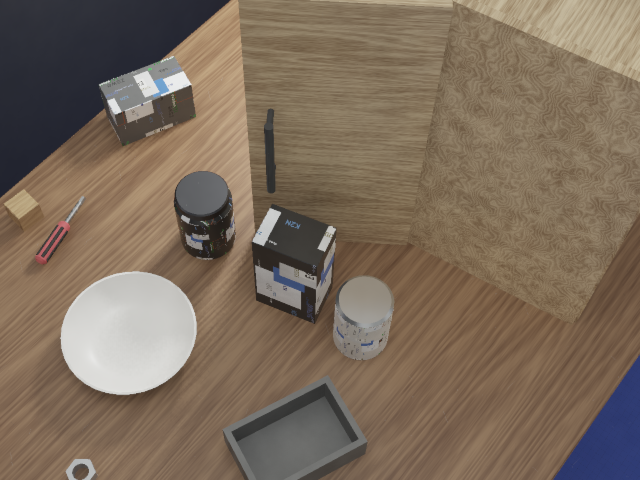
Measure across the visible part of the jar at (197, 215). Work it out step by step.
Real size ≈ 7.4 cm
Opposite edges: (177, 218), (233, 212)
Size in the image = sqrt((233 - 177)^2 + (218 - 212)^2) = 56 px
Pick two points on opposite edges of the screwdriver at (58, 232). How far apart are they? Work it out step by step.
Real size ≈ 11.7 cm
Opposite edges: (38, 262), (83, 197)
Size in the image = sqrt((83 - 38)^2 + (262 - 197)^2) = 79 px
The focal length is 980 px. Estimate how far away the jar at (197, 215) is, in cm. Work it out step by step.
Depth = focal length * real size / size in the image = 980 * 7.4 / 56 = 129.5 cm
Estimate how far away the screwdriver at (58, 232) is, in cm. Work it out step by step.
Depth = focal length * real size / size in the image = 980 * 11.7 / 79 = 145.1 cm
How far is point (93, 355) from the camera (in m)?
1.289
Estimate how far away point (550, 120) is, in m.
1.039
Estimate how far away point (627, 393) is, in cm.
229.9
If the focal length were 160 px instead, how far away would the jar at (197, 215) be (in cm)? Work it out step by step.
Depth = focal length * real size / size in the image = 160 * 7.4 / 56 = 21.1 cm
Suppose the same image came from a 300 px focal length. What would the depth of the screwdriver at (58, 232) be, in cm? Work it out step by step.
Depth = focal length * real size / size in the image = 300 * 11.7 / 79 = 44.4 cm
